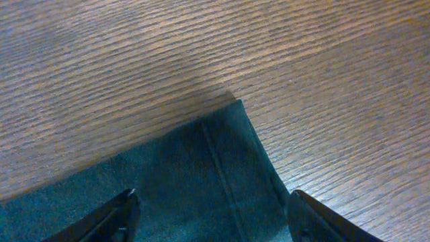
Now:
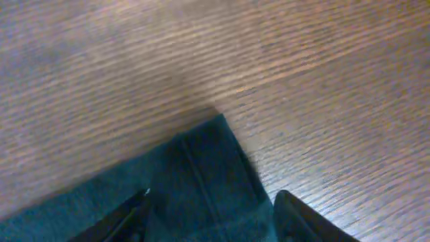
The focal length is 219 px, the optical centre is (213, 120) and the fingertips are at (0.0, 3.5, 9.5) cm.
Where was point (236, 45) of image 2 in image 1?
[246, 28]
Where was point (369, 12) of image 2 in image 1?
out of view
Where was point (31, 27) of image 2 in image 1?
[50, 9]
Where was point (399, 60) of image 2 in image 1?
[401, 46]
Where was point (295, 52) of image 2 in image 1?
[301, 37]
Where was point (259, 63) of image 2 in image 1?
[266, 46]
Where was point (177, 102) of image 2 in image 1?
[188, 82]
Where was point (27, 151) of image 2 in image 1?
[47, 125]
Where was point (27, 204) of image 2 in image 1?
[49, 175]
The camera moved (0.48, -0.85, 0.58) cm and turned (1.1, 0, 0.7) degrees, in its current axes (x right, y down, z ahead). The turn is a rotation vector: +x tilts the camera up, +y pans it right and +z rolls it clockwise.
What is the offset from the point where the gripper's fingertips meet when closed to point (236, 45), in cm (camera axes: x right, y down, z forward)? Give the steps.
In image 1: (246, 28)
Lens distortion: small, but the parallax is too slight for a reliable depth
Estimated depth ≈ 11.3 cm
Right of the camera = (x - centre x) * depth / focal length = (236 - 213) * 11.3 / 219 = 1.2 cm
Down from the camera = (y - centre y) * depth / focal length = (45 - 120) * 11.3 / 219 = -3.9 cm
Offset = (right, down, depth) - fingertips = (1.2, -3.9, 11.3) - (0.0, 3.5, 9.5) = (1.2, -7.4, 1.8) cm
Would closing now pinch that exact spot? no
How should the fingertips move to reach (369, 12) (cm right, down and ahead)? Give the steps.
In image 1: out of view, so can't triangulate
Estimated depth ≈ 12.4 cm
Right of the camera ≈ 9.0 cm
Down from the camera ≈ -6.2 cm
Offset = (right, down, depth) - fingertips = (9.0, -6.2, 12.4) - (0.0, 3.5, 9.5) = (9.0, -9.7, 2.9) cm
Would closing now pinch that exact spot? no
